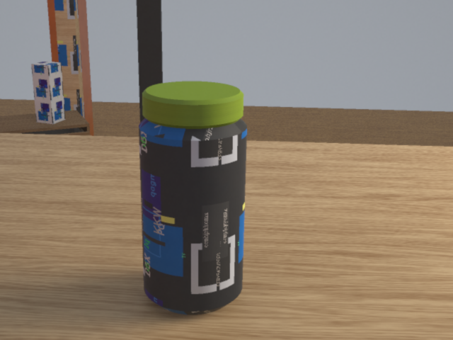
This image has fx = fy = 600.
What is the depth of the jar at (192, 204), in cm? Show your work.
True size ~ 13.3 cm
Opposite edges: (192, 81), (192, 314)
Apparent size = 314 - 81 = 233 px
Distance = focal length * true size / apparent size = 600 * 13.3 / 233 = 34.2 cm
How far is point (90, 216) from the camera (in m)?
0.476
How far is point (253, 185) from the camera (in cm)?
54.8
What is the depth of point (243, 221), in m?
0.345
